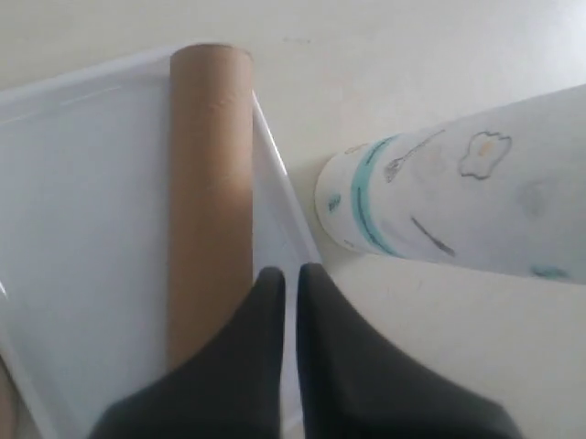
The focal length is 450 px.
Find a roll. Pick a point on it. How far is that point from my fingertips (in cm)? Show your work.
Where the fingertips would meet: pixel (297, 319), depth ≈ 12.0 cm
Roll: pixel (211, 148), depth ≈ 24.9 cm
Ahead = object depth − fingertip depth = 24.9 − 12.0 = 12.9 cm
Right of the fingertips ≈ -4.6 cm
Down from the fingertips ≈ -6.0 cm
Straight-line distance = √(ahead² + right² + down²) = √(12.9² + (-4.6)² + (-6.0)²) = 15.0 cm
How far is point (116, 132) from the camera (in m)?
0.278
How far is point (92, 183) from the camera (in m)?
0.271
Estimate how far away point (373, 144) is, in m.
0.290
